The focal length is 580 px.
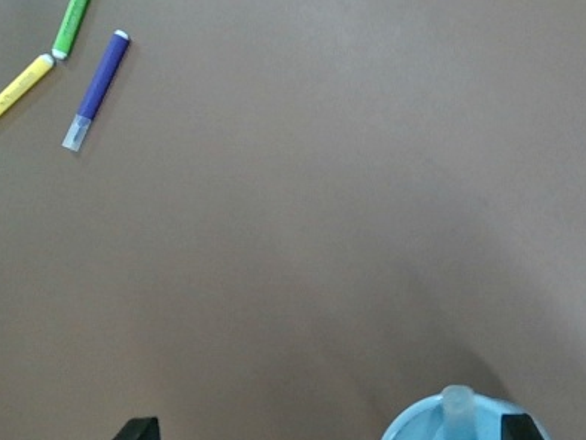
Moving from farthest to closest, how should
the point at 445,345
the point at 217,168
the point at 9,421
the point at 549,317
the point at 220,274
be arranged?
1. the point at 9,421
2. the point at 217,168
3. the point at 220,274
4. the point at 445,345
5. the point at 549,317

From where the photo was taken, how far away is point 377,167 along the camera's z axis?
1.443ft

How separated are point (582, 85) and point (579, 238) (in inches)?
4.33

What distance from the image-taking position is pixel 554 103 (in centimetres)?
38.3

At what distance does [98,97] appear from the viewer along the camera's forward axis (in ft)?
2.005

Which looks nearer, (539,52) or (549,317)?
(549,317)

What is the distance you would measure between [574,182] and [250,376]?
0.276 m

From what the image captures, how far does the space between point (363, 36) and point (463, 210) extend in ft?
0.588

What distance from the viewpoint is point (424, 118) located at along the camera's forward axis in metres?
0.431

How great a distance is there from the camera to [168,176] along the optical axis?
54.3 centimetres

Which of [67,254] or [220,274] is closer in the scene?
[220,274]

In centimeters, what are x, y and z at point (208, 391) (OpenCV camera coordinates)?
(-6.4, 13.4, 46.2)

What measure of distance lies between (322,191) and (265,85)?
0.399ft

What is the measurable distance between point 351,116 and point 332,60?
0.194 ft

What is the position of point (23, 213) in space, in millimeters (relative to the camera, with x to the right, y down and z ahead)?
(-274, -7, 628)

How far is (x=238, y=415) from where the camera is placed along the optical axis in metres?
0.443

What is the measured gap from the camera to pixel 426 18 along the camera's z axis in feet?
1.486

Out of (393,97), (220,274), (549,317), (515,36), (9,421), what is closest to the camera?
(549,317)

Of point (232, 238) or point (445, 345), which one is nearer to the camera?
point (445, 345)

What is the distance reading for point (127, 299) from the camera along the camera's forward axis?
528 millimetres

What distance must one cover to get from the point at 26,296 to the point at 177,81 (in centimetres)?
25.5

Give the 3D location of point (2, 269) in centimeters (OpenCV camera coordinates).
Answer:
(-29.0, 5.0, 62.0)

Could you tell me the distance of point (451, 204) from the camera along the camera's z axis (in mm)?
403
